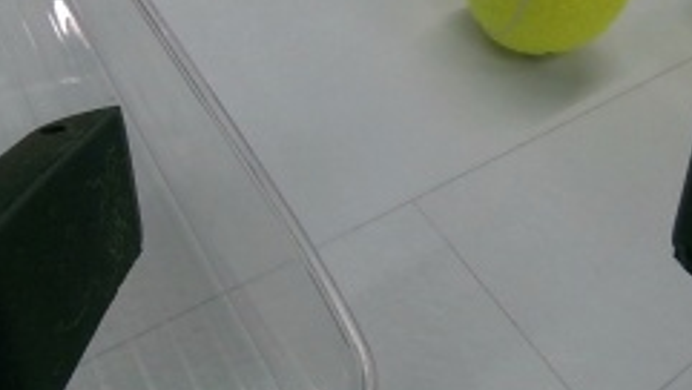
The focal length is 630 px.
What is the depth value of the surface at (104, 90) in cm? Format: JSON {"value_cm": 23.4}
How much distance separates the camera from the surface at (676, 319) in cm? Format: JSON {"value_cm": 19.2}
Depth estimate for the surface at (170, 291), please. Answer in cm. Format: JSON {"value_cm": 18.5}
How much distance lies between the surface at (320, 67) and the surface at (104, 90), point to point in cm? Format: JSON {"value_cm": 8.1}
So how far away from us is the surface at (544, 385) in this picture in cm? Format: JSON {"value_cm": 17.7}
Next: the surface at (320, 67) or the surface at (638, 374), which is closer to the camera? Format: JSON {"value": "surface at (638, 374)"}
